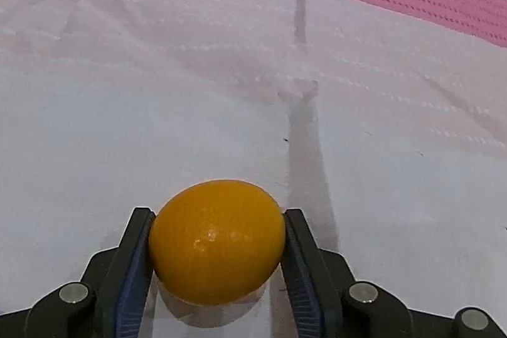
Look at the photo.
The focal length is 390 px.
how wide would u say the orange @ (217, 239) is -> Roughly 3.8 cm.
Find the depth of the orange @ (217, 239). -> Roughly 9.4 cm.
